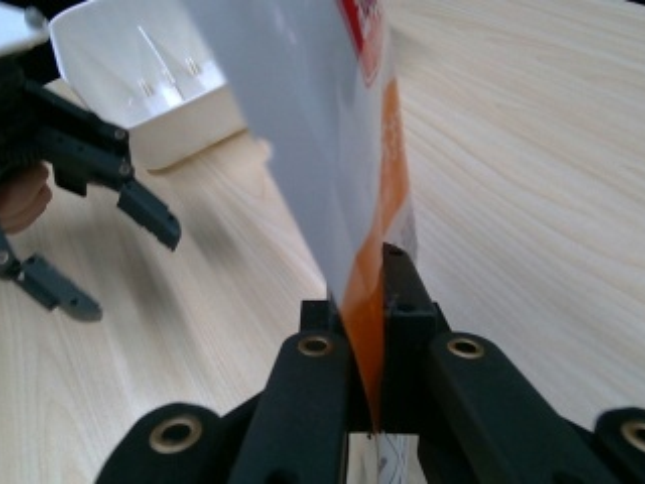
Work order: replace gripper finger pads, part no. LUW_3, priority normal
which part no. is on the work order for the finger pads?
The part number is LUW_3.
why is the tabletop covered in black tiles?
It isn't tiled or black, it's a pale wood-grain surface.
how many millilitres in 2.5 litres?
2500 millilitres
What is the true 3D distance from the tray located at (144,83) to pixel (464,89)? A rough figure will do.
About 30 centimetres
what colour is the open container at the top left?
The container is white.
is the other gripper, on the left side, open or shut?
It's open, with its two fingers spread apart.
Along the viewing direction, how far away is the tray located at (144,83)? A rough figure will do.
About 42 centimetres
